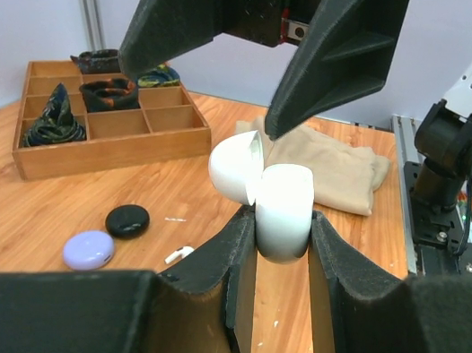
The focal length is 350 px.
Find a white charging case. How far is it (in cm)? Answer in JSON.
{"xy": [284, 208], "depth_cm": 11.5}
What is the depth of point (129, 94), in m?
0.579
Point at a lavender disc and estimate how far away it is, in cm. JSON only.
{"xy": [88, 250], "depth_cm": 36.3}
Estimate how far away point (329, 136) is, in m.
0.677
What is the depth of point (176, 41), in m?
0.181
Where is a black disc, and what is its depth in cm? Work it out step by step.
Location: (128, 219)
Edges: (105, 221), (149, 221)
Size in pixels = 149 - 105 = 44 px
True size ~ 4.8 cm
Distance from the camera = focal length * true size / size in pixels = 350 * 4.8 / 44 = 38.2 cm
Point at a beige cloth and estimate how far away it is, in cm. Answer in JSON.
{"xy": [337, 167], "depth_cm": 54.0}
